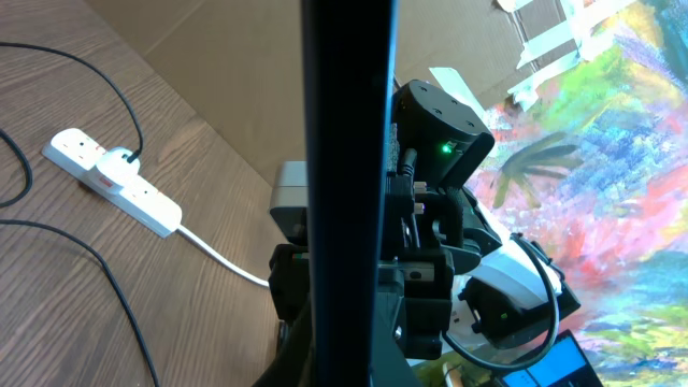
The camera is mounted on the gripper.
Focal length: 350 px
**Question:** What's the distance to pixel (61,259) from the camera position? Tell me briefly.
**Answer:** Pixel (61,259) sits about 416 mm away.

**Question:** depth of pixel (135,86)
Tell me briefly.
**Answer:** About 713 mm.

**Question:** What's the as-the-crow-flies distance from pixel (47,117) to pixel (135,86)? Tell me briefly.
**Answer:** I get 237 mm.

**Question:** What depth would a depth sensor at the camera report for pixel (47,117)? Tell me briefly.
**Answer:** The depth is 504 mm.

